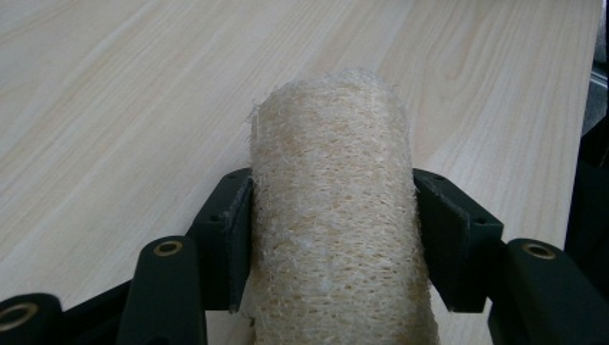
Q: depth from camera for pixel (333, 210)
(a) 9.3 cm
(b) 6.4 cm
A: b
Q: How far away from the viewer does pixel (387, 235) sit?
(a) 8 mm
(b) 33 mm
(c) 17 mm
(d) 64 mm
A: d
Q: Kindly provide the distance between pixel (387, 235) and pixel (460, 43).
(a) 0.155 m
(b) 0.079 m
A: a
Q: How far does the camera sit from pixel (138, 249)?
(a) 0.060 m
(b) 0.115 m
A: b
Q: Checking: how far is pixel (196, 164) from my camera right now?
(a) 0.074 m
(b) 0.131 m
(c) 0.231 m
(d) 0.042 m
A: b
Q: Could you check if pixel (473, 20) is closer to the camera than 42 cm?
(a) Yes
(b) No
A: a
